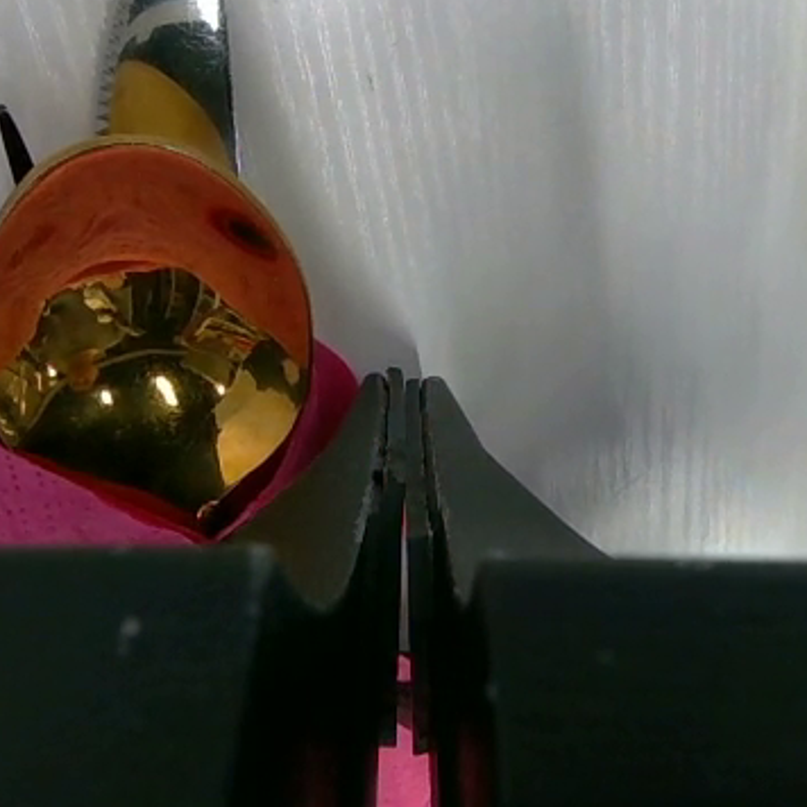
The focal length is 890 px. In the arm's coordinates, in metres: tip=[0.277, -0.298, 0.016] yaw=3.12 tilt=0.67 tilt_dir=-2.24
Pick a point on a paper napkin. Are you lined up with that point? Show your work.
Paper napkin: at (12, 483)
Spot straight below the gripper: (385, 387)
Gap right in the picture ≈ -0.060 m
Gap up in the picture ≈ 0.004 m
Picture right, in the arm's axes = (cos(yaw), sin(yaw)) = (cos(3.12), sin(3.12)) = (-1.000, 0.022)
Picture up, in the arm's axes = (-sin(yaw), cos(yaw)) = (-0.022, -1.000)
Move = gap right × picture right + gap up × picture up = -0.060 × (-1.000, 0.022) + 0.004 × (-0.022, -1.000) = (0.060, -0.005) m
New position = tip + move = (0.277, -0.298) + (0.060, -0.005) = (0.337, -0.303) m
Distance to move = √(0.060² + (-0.005)²) = 0.060 m
Lined up (within 0.02 m)? 0.060 ≥ 0.02, so no
